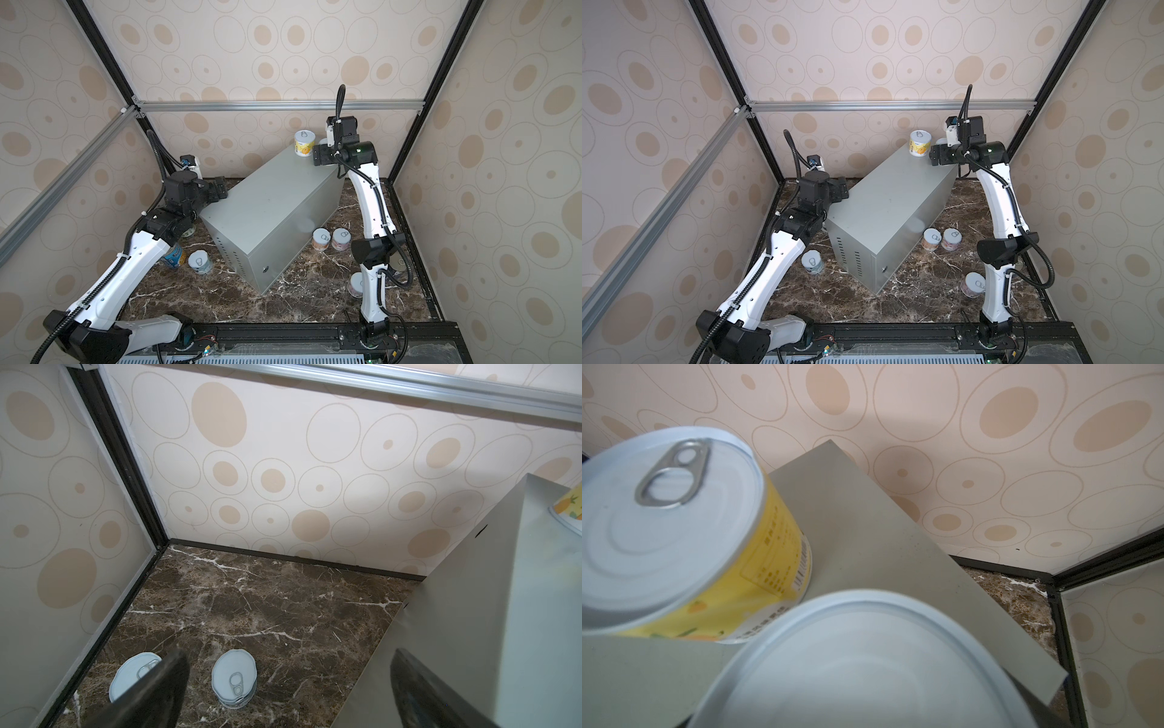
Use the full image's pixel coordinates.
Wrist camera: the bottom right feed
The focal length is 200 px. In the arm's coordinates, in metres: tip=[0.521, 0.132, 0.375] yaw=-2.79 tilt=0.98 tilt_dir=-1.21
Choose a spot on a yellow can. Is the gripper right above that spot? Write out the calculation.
Yellow can: at (676, 528)
Spot straight below the gripper: (871, 660)
Gap right in the image: about -0.063 m
Gap up in the image: about 0.036 m
Image right, in the arm's axes = (cos(yaw), sin(yaw)) = (cos(-2.79), sin(-2.79)) = (-0.939, -0.344)
Image up, in the arm's axes = (-sin(yaw), cos(yaw)) = (0.344, -0.939)
Move = gap right * image right + gap up * image up = -0.063 * (-0.939, -0.344) + 0.036 * (0.344, -0.939) = (0.072, -0.012) m
New position = tip + move = (0.521, 0.132) + (0.072, -0.012) = (0.593, 0.120) m
Distance to move = sqrt(0.072^2 + (-0.012)^2) = 0.073 m
Lined up (within 0.02 m)? 0.073 >= 0.02, so no
